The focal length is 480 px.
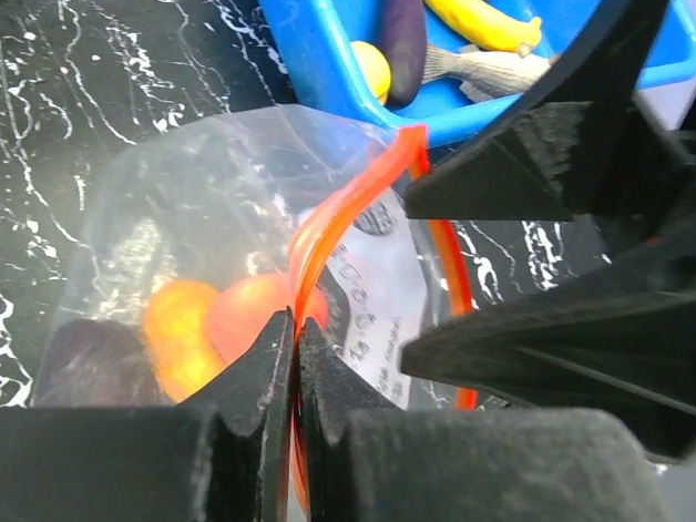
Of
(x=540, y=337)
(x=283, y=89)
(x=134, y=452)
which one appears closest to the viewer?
(x=134, y=452)

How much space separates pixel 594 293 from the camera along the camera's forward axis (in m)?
0.118

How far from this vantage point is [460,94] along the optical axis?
1.653ft

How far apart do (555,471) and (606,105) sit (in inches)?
7.01

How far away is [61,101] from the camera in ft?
1.120

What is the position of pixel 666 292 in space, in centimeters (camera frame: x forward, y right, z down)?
(10.7, 6.7, 0.7)

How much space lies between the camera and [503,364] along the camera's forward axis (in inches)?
5.64

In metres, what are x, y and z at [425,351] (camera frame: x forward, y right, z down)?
(0.145, 0.023, 0.027)

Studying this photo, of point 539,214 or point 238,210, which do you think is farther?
point 238,210

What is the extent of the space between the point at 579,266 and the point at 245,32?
0.406 meters

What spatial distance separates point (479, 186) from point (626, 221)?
5.3cm

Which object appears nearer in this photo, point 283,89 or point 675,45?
point 283,89

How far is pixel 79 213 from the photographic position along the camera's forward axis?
1.079 feet

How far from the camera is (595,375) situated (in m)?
0.133

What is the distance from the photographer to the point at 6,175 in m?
0.314

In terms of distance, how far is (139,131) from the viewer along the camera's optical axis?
361 mm

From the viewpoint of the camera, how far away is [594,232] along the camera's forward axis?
54.6 centimetres

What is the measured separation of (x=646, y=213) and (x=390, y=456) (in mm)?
173

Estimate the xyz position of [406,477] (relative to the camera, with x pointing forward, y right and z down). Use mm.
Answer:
(31, 4, 14)

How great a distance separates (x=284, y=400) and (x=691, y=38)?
56.0 centimetres

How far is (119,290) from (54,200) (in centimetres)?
8.0

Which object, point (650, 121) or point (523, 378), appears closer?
point (523, 378)

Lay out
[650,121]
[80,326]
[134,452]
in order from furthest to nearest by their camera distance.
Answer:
[80,326] → [650,121] → [134,452]
